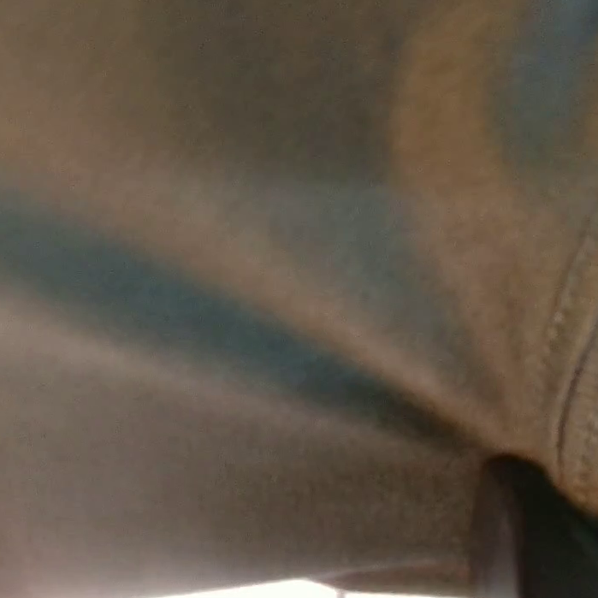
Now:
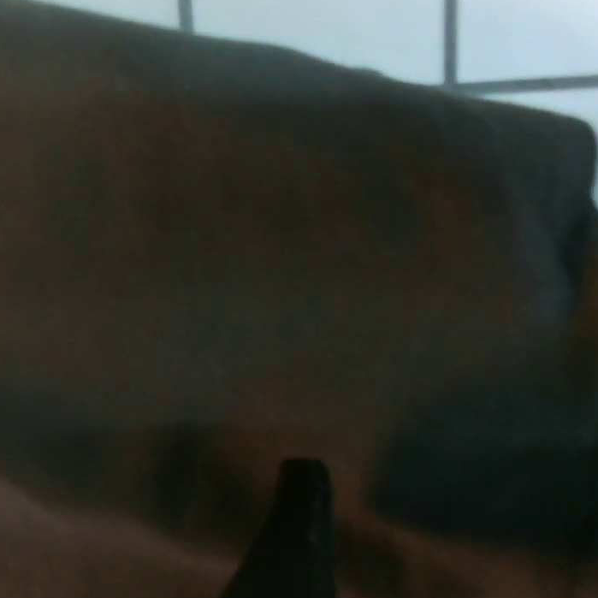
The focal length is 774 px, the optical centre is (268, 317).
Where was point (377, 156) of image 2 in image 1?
out of view
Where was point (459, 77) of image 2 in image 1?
out of view
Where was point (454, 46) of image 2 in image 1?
out of view
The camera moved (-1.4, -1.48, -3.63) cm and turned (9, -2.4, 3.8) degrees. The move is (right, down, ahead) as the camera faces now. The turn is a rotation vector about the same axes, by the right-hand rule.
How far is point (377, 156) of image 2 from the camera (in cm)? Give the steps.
In image 1: out of view, so can't triangulate
Depth by eye ~ 13.9 cm
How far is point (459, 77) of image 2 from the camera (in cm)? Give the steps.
In image 1: out of view, so can't triangulate
Depth by eye ~ 13.5 cm
